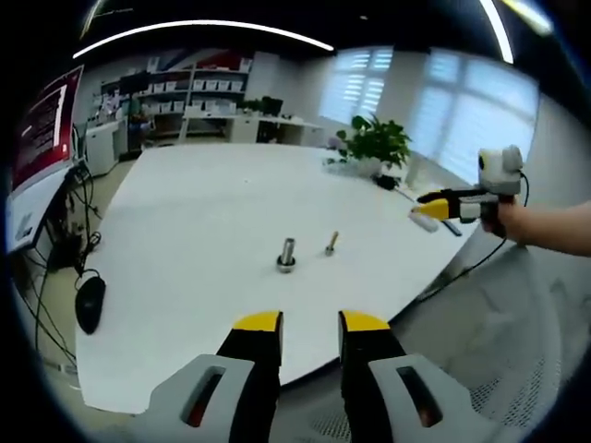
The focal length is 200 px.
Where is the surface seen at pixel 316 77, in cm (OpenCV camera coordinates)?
(18.3, -365.6, 384.8)

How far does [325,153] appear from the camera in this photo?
1.306 meters

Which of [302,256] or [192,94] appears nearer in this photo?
[302,256]

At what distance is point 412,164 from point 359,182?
0.498m

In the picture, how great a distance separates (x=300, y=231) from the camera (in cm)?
48.0

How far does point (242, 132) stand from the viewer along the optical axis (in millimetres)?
2680

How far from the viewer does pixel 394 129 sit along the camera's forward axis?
892mm

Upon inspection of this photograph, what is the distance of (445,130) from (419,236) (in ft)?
7.437

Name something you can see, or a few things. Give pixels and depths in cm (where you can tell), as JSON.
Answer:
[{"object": "smaller brass-toned bolt", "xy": [331, 245], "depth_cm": 42.2}, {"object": "silver-grey metal stud", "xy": [287, 253], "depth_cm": 34.2}, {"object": "green leafy plant", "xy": [378, 141], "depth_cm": 89.0}, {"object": "white table", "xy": [202, 231], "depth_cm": 39.3}, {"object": "screen", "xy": [42, 124]}, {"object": "window blinds", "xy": [463, 101]}]

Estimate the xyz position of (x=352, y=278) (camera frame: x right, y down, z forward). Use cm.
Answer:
(8.9, 10.9, 38.6)

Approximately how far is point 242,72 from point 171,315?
578.1 cm

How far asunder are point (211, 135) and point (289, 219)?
4.867 meters

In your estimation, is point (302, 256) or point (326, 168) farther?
point (326, 168)

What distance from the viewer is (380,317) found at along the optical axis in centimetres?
31.4

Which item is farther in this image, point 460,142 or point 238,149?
point 460,142

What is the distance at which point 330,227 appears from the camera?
52.7 cm

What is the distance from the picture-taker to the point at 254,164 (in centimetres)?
80.5

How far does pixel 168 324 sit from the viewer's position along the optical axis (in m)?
0.206
